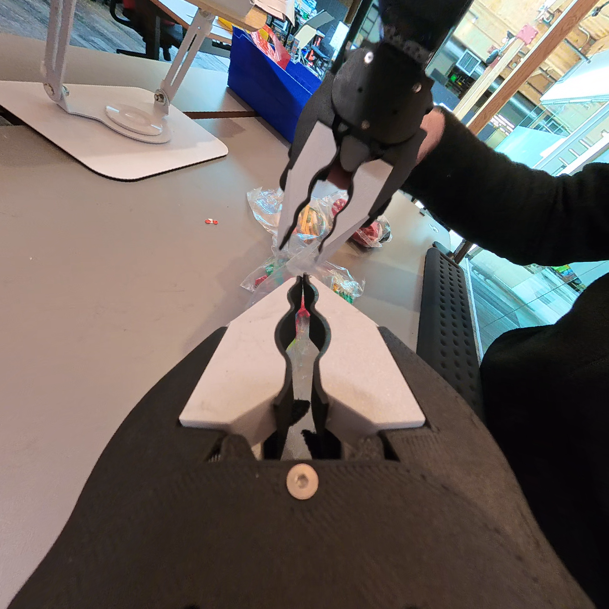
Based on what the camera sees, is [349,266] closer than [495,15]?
Yes

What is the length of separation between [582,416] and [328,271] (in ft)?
0.878

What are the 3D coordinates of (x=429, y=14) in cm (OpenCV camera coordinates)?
(5.8, -13.5, 11.9)

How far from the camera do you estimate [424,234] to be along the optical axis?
26.36 inches

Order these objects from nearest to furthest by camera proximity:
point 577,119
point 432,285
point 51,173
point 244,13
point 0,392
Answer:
point 0,392 < point 51,173 < point 244,13 < point 432,285 < point 577,119

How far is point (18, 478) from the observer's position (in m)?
0.128

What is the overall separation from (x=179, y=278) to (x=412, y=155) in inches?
8.82

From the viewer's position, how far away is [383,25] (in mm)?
155

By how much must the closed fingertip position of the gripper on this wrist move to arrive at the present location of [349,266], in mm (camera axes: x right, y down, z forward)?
(70, -43, 245)

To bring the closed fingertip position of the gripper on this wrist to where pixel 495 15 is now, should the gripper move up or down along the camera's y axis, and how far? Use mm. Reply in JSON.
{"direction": "up", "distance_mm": 5020}

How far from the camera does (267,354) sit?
0.273 ft

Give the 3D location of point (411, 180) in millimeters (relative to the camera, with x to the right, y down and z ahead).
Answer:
(123, -142, 293)

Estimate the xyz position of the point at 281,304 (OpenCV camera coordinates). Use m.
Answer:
(-0.010, 0.000, 0.108)

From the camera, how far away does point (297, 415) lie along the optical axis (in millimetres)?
216

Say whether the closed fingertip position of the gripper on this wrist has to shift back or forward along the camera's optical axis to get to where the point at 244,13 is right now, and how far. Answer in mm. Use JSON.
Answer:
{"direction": "forward", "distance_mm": 153}

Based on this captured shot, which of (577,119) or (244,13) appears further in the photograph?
(577,119)

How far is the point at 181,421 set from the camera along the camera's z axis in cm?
6.4

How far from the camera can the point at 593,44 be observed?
14.132 feet

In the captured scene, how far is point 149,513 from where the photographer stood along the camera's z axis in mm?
45

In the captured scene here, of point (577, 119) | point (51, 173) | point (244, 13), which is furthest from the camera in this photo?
point (577, 119)

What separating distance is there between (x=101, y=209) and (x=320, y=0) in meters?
6.968

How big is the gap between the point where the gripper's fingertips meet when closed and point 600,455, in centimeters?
27.1

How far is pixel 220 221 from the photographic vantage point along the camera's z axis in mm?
315

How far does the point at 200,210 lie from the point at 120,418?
238 mm

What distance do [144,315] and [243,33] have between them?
667 millimetres

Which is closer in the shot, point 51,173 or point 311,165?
point 311,165

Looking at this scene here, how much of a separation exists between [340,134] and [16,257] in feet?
0.844
